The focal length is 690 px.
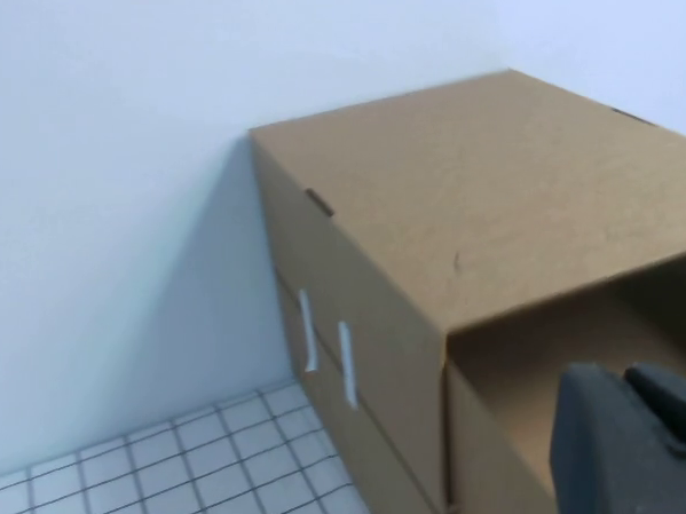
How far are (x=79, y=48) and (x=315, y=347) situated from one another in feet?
0.994

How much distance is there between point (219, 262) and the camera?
665 mm

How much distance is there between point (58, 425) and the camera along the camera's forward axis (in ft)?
2.246

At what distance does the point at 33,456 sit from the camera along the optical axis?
69.0cm

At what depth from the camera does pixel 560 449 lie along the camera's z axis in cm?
11.3

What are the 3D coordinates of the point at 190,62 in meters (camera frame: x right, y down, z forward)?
(-0.123, -0.157, 0.565)

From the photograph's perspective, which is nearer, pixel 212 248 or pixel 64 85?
pixel 64 85

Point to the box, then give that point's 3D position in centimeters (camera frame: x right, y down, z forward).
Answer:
(442,192), at (6.7, -4.3, 46.8)

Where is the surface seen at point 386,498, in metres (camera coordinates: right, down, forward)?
(0.034, 0.188, 0.539)

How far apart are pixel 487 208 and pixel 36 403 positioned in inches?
18.65

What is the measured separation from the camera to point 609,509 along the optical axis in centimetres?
7.4

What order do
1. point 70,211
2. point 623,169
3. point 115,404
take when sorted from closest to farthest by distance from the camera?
1. point 623,169
2. point 70,211
3. point 115,404

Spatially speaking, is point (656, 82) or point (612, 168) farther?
point (656, 82)

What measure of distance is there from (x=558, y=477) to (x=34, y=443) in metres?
0.678

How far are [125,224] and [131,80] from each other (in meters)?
0.127

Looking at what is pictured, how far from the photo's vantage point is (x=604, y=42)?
0.717 m

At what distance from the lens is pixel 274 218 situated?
601 millimetres

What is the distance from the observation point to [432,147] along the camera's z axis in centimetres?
53.6
